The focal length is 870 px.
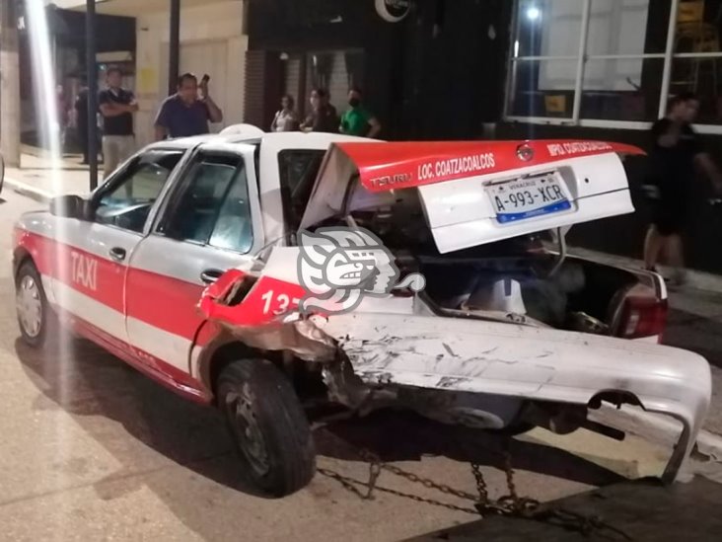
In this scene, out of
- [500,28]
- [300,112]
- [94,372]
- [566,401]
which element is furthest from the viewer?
[300,112]

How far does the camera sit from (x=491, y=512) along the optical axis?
389 centimetres

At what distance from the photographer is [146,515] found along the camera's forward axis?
3.72 meters

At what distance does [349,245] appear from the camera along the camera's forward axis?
3.75m

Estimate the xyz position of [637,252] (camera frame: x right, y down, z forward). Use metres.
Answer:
(3.00, -0.20, 9.38)

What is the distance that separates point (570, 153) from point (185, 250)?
191 centimetres

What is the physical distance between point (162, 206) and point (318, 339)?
167 cm

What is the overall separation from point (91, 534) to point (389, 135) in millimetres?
9583

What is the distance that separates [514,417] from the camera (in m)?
4.00

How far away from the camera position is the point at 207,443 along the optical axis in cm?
452

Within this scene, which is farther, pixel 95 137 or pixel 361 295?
pixel 95 137

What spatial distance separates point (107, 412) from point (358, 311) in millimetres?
2102

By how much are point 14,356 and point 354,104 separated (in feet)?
23.3

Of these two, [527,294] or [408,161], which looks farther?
[527,294]

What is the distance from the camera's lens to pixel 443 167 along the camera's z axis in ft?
11.8

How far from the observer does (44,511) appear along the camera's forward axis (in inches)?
146

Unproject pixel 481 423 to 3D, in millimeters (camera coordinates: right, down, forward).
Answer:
(547, 687, 3916)

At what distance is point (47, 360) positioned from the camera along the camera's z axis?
18.7 feet

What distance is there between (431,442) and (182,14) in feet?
52.7

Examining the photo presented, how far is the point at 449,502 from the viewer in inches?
158

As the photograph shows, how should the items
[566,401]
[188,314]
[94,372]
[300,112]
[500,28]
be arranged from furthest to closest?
[300,112] → [500,28] → [94,372] → [188,314] → [566,401]

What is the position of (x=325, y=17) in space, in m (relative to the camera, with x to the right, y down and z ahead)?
(-0.55, -4.00, 13.66)

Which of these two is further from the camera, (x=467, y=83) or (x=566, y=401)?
(x=467, y=83)
